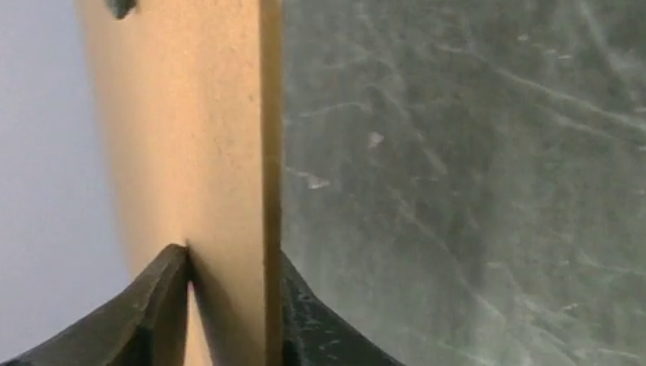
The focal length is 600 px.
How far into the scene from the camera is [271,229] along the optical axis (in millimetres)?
89

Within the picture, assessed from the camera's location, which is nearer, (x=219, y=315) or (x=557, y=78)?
(x=219, y=315)

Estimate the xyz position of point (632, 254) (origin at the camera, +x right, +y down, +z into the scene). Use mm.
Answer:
(166, 39, 343)

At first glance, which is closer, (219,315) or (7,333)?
(219,315)

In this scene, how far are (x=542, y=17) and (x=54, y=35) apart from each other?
43.1 centimetres

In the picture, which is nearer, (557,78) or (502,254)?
(557,78)

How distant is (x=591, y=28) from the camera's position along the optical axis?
0.35 m

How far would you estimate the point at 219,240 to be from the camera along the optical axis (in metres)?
0.11

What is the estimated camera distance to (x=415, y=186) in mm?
449

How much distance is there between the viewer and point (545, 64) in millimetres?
371

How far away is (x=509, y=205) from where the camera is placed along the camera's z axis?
394mm

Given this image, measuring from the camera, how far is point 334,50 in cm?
50.1

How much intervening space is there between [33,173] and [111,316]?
54.0cm

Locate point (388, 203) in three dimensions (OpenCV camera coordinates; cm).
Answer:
(4.9, 1.5, 47.0)

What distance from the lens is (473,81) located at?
0.41 meters

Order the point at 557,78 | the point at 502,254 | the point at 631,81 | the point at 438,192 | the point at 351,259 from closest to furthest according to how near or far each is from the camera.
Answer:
the point at 631,81
the point at 557,78
the point at 502,254
the point at 438,192
the point at 351,259

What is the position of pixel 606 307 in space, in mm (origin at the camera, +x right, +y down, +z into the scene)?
(158, 70, 355)

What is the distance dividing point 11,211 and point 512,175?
1.502 feet

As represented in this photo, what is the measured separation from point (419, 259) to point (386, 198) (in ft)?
0.17

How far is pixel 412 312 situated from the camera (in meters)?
0.46

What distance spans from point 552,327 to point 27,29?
19.70 inches

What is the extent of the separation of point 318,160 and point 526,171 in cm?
19.2

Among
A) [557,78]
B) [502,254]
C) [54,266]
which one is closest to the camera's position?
[557,78]
